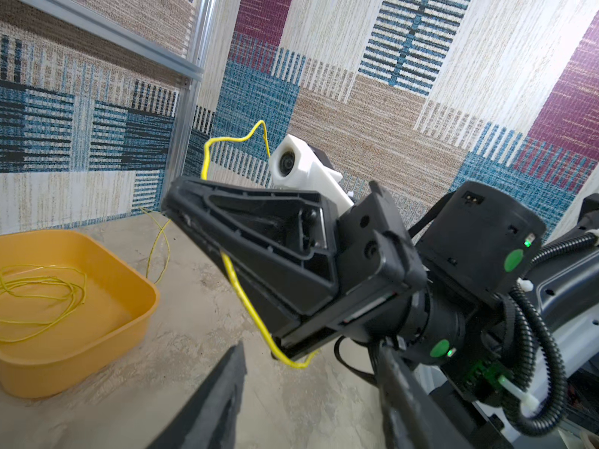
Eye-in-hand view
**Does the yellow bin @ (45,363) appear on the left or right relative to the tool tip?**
Left, I think.

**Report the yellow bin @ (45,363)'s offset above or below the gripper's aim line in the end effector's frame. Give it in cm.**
It's 14.6 centimetres down.

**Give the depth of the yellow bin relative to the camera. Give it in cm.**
It's 24.9 centimetres away.

